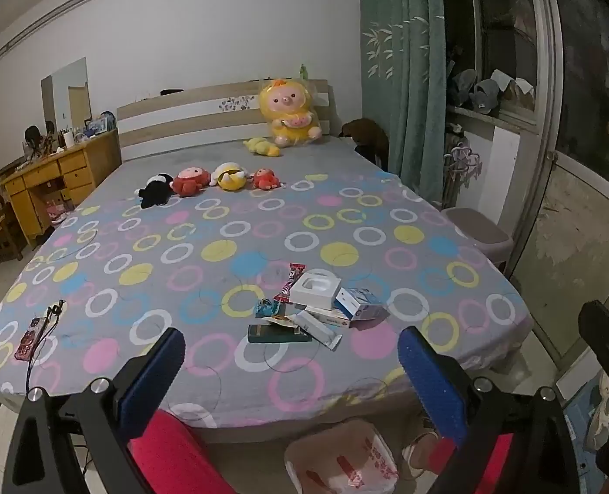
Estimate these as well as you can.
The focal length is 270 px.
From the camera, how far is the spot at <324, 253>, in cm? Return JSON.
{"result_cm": 77}
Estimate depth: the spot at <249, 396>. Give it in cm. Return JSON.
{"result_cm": 41}
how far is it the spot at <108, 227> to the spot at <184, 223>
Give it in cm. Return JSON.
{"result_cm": 40}
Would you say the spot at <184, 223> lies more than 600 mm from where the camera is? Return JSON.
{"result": true}
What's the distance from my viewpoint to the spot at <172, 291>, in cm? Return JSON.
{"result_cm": 63}
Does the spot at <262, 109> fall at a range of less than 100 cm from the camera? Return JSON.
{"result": false}
